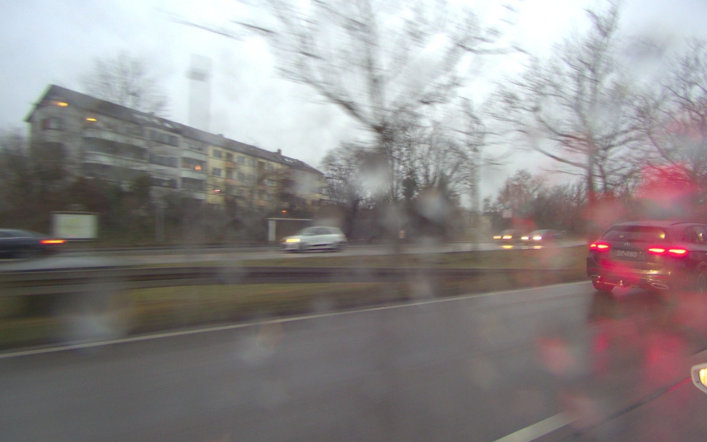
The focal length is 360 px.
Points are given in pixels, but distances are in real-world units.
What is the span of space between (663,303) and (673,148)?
19.2 metres

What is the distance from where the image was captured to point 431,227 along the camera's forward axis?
4530 centimetres

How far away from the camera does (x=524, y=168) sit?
183 ft

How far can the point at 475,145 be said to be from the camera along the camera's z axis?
17.2m

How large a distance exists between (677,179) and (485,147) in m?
18.0

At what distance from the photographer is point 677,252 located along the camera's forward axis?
6.46m

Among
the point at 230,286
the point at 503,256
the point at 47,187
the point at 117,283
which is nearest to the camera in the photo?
the point at 117,283

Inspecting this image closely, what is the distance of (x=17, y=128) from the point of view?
1244 inches

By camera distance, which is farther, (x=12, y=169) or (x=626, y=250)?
(x=12, y=169)

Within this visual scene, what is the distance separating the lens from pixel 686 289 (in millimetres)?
6317

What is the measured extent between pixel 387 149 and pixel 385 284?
18.9ft

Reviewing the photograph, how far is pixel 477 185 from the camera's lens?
1720cm

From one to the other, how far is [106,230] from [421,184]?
33852 mm

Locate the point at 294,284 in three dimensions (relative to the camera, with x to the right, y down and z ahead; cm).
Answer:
(-129, 135, 800)

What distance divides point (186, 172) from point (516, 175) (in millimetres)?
48084

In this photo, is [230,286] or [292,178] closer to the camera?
[230,286]

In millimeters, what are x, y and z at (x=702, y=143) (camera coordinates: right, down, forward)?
(22546, -4822, 23345)

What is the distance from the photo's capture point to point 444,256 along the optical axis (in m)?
16.4

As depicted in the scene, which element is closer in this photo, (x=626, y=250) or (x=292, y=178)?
(x=626, y=250)

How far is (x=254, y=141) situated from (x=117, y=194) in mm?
12281

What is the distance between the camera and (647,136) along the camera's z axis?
21.0 m

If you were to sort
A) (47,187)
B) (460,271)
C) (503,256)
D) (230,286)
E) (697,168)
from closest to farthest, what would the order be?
(230,286)
(460,271)
(503,256)
(697,168)
(47,187)

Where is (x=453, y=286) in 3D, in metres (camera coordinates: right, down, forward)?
(2.22, 1.40, 8.03)
